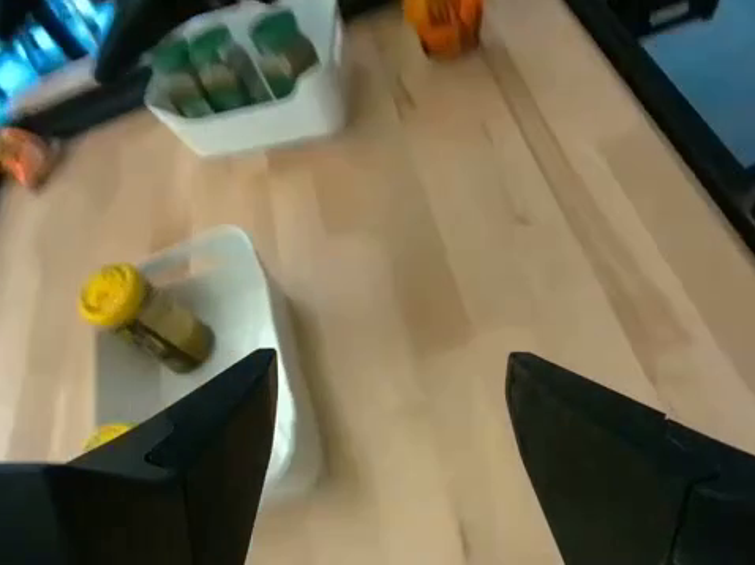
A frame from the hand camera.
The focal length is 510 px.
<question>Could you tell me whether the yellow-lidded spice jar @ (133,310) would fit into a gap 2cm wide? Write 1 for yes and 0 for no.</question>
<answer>0</answer>
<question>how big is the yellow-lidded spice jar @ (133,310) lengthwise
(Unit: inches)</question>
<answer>I'd put the yellow-lidded spice jar @ (133,310) at 4.3in.</answer>
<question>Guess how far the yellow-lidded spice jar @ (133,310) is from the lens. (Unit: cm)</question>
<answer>35.5cm from the camera.</answer>
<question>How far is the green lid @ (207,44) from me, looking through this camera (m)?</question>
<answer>Around 0.488m.</answer>
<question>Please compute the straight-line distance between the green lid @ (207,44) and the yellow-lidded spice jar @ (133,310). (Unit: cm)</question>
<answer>About 28.2cm apart.</answer>
